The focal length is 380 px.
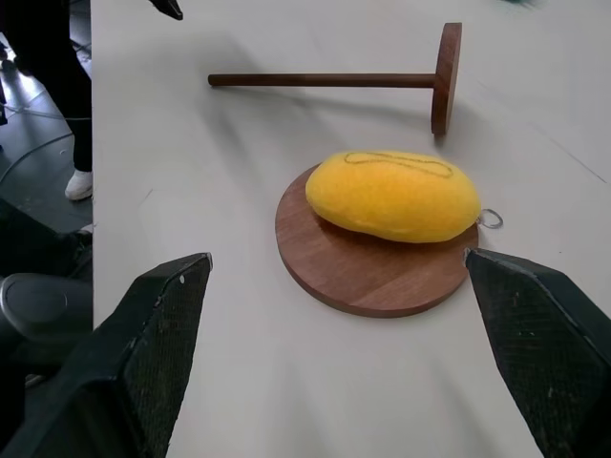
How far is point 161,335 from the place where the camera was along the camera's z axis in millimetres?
69

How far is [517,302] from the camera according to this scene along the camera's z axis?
7.8cm

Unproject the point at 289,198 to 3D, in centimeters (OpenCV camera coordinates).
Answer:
(-0.8, -2.2, 28.3)

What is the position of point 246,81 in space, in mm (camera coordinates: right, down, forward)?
(-54, -149, 379)

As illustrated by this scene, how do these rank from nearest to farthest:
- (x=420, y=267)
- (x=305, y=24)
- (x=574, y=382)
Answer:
1. (x=574, y=382)
2. (x=420, y=267)
3. (x=305, y=24)

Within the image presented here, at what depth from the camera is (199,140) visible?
0.342 metres

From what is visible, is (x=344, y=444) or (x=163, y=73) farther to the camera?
(x=163, y=73)

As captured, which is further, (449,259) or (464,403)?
(449,259)

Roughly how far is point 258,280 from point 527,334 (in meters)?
0.190

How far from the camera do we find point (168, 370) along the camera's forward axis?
0.236 feet

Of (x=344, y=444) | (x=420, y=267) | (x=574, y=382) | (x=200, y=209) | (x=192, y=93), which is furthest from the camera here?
(x=192, y=93)

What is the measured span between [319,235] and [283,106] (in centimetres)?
16.9

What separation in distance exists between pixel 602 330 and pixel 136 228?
28.2 centimetres

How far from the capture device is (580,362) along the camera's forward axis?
6.1 centimetres

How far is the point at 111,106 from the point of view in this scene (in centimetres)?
38.4

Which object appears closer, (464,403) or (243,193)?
(464,403)

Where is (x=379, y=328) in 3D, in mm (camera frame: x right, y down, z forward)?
(47, 60, 226)

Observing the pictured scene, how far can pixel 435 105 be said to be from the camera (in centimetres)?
29.8

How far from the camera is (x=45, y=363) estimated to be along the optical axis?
360 millimetres

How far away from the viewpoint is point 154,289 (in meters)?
0.072

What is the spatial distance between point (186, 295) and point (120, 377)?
0.029 m

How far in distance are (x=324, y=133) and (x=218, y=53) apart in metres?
0.197

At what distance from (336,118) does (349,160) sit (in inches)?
5.23
